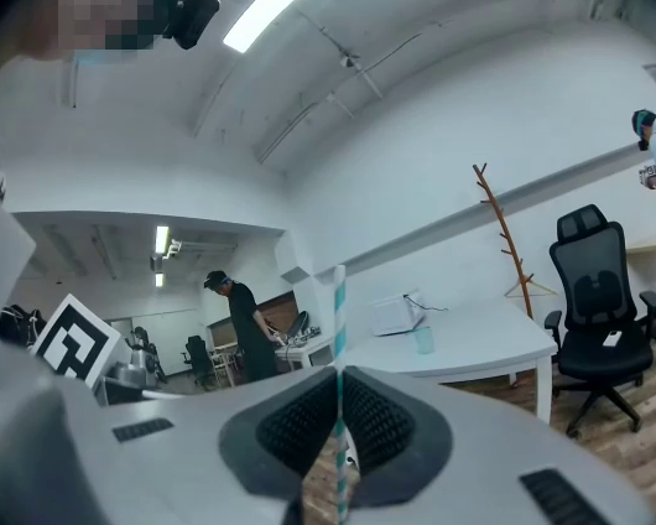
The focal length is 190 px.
> Which lies at the greater depth: the straw near (x=339, y=320) or pixel (x=436, y=247)?
Out of the straw near (x=339, y=320) and pixel (x=436, y=247), the one further from the camera is pixel (x=436, y=247).
> Which lies at the greater depth: pixel (x=263, y=192) or pixel (x=313, y=105)?
Out of pixel (x=263, y=192) and pixel (x=313, y=105), the one further from the camera is pixel (x=263, y=192).
> Which lies at the greater depth: pixel (x=480, y=125) or pixel (x=214, y=297)?
Out of pixel (x=480, y=125) and pixel (x=214, y=297), the one further from the camera is pixel (x=214, y=297).
> Which lies at the greater depth: pixel (x=277, y=318) or pixel (x=188, y=202)?
Out of pixel (x=277, y=318) and pixel (x=188, y=202), the one further from the camera is pixel (x=277, y=318).
